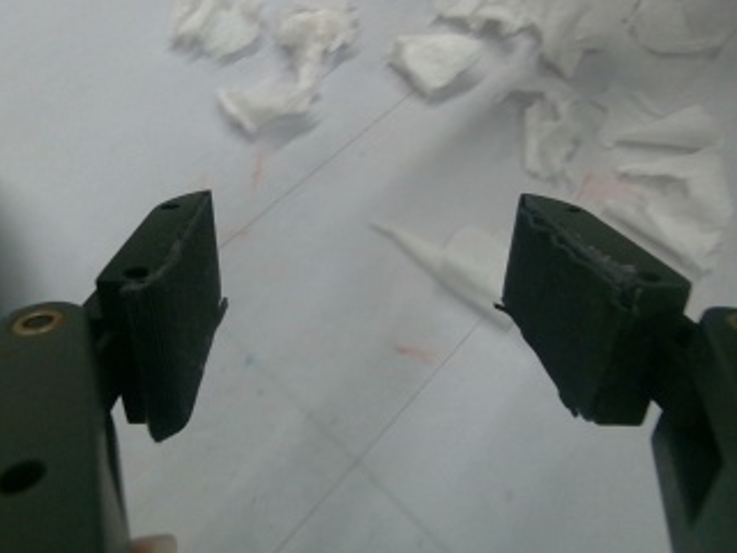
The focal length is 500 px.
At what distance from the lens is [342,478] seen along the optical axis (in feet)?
0.521

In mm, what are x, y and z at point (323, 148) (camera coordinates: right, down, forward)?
(-20, -57, 222)

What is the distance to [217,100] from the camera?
0.765 ft

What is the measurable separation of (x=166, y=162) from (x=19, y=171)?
0.066 metres

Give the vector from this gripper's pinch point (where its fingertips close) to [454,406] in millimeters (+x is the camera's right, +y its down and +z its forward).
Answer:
(32, 48, 63)

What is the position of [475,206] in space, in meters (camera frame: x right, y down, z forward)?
(0.044, -0.029, 0.210)

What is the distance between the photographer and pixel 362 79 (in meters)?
0.242

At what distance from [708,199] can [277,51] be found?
20.3cm

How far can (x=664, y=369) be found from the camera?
0.080 metres

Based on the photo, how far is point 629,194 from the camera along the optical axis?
21.3cm

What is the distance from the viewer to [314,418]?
0.548ft

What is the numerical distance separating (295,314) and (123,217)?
8.6 cm

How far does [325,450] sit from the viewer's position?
0.162m

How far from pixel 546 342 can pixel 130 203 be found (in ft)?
0.577

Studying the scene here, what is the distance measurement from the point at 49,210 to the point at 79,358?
16.9 cm

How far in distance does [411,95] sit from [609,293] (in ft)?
0.591

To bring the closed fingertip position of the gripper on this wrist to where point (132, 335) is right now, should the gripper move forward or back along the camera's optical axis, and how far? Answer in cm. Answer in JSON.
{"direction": "back", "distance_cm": 3.2}

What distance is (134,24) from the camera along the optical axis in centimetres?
25.6

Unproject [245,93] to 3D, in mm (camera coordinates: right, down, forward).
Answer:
(-56, -84, 225)

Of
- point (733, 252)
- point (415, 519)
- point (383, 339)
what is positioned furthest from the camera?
point (733, 252)

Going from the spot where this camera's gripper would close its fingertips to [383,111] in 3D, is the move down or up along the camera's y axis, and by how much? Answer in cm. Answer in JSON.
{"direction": "up", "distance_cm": 7.2}

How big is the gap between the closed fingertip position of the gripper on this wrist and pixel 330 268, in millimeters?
87

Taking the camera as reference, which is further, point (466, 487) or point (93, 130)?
point (93, 130)

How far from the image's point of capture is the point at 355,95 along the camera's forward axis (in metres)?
0.237

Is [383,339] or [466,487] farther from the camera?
[383,339]

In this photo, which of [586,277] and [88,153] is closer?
[586,277]

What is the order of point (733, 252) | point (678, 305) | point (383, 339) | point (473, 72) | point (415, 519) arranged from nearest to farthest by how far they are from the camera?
point (678, 305) → point (415, 519) → point (383, 339) → point (733, 252) → point (473, 72)
